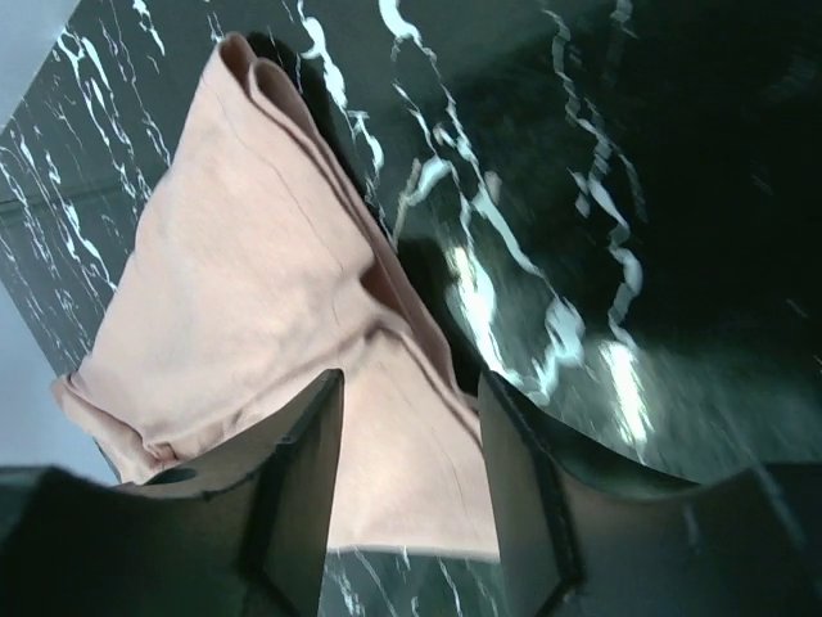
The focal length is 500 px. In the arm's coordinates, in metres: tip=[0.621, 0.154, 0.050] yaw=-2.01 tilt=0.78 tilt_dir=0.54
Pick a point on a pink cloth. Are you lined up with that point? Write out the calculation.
Pink cloth: at (263, 282)
Spot straight below the gripper: (478, 332)
Gap right in the picture ≈ -0.107 m
Gap up in the picture ≈ -0.004 m
Picture right, in the arm's axes = (cos(yaw), sin(yaw)) = (cos(-2.01), sin(-2.01)) = (-0.425, -0.905)
Picture up, in the arm's axes = (-sin(yaw), cos(yaw)) = (0.905, -0.425)
Move = gap right × picture right + gap up × picture up = -0.107 × (-0.425, -0.905) + (-0.004) × (0.905, -0.425) = (0.042, 0.099) m
New position = tip + move = (0.621, 0.154) + (0.042, 0.099) = (0.663, 0.253) m
Length of the move = √(0.042² + 0.099²) = 0.108 m
Lined up (within 0.02 m)? 0.108 ≥ 0.02, so no
